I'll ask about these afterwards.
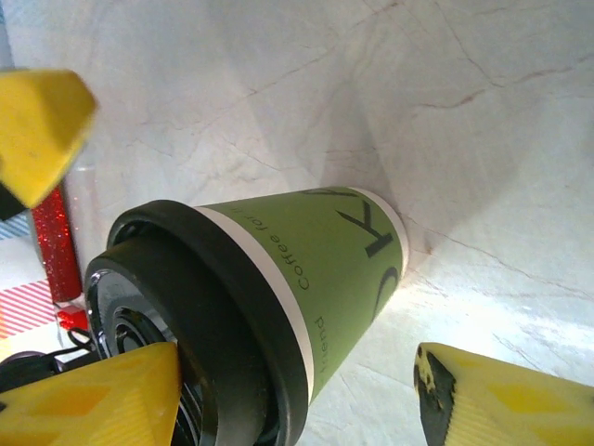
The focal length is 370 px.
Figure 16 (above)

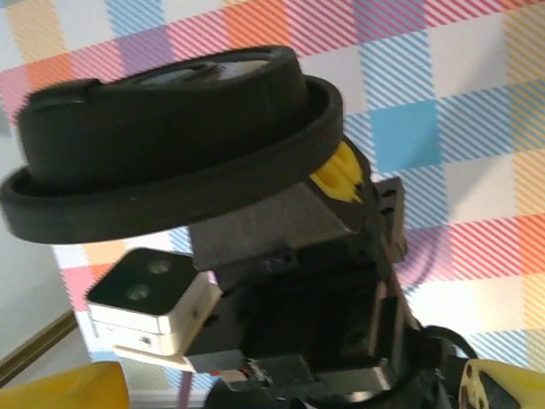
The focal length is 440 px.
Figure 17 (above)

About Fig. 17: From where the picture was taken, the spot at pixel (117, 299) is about 184 mm away.
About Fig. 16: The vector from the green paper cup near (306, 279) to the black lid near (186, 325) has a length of 36 mm.
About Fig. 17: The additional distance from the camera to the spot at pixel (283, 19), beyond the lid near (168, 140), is 516 mm.
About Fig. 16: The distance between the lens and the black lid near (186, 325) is 84 mm.
